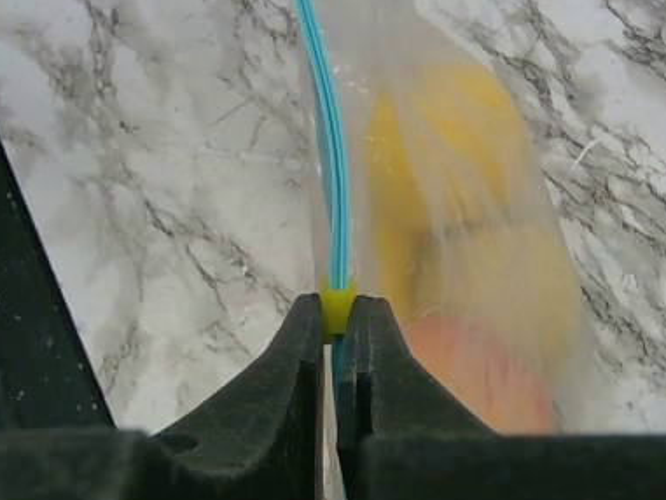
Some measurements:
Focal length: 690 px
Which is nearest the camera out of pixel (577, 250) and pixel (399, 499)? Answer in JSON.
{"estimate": "pixel (399, 499)"}
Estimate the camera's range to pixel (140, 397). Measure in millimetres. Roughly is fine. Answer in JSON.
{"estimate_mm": 380}
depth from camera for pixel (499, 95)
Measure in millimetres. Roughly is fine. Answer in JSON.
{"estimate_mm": 400}
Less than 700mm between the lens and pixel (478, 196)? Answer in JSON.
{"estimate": true}
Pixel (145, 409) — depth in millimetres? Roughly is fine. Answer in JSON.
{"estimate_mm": 377}
